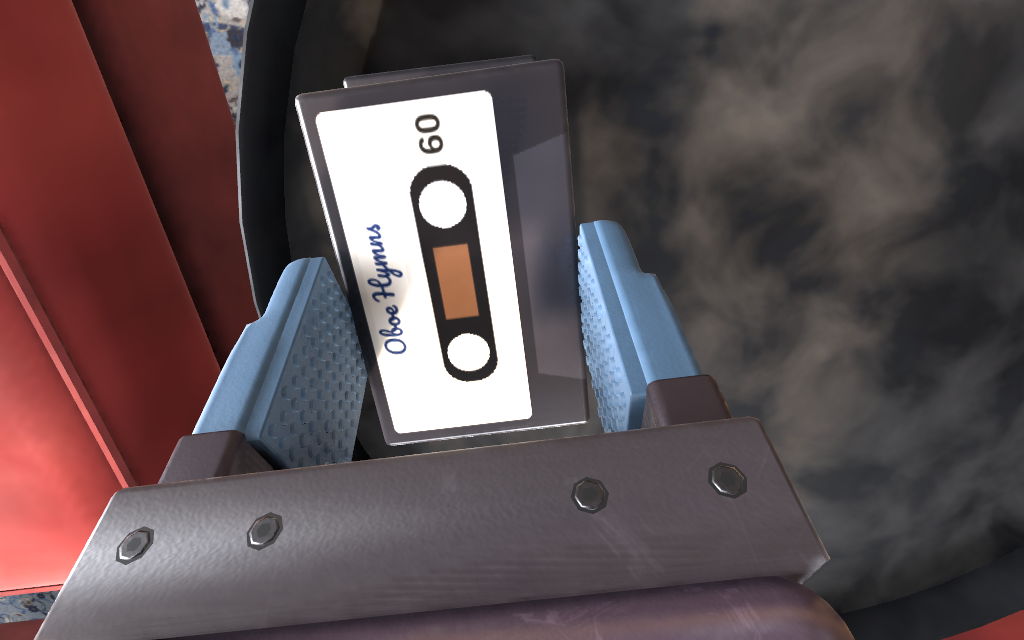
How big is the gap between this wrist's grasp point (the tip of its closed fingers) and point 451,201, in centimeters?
2.6

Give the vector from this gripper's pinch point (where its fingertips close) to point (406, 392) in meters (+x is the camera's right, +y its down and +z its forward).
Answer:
(-0.018, 0.028, 0.008)

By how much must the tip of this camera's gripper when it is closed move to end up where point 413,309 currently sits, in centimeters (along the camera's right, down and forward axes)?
(-1.4, 0.4, -0.2)

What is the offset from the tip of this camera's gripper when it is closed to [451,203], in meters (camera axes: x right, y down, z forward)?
(-0.002, -0.022, -0.012)

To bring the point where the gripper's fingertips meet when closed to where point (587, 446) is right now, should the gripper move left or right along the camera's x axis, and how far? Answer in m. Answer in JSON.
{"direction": "right", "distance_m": 0.024}

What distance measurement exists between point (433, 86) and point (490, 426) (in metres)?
0.094

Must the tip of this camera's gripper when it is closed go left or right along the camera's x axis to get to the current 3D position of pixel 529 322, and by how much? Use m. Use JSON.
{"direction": "right", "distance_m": 0.018}

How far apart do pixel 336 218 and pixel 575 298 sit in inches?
2.59

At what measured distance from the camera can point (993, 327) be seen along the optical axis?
0.214m

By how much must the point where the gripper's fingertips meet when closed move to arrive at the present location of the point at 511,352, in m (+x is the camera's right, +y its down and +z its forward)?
(0.013, 0.016, 0.004)

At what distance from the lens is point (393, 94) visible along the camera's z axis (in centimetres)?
10.9

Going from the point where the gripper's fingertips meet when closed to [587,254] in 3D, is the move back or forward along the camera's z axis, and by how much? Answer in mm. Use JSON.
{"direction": "back", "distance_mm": 21}

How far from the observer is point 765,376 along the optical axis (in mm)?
222

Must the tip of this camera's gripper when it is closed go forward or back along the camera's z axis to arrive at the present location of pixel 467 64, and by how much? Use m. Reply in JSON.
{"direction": "forward", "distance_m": 0.021}

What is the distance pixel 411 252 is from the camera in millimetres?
123

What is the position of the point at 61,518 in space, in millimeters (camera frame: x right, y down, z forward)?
(-250, 110, 261)

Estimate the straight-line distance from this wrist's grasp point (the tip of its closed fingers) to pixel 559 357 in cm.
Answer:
3.3

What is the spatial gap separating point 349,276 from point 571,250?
0.059 m

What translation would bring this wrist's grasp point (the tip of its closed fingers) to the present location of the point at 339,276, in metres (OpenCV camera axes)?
(-0.060, -0.011, 0.069)

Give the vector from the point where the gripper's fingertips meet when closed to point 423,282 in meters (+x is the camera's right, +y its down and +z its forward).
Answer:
(-0.011, -0.003, -0.004)
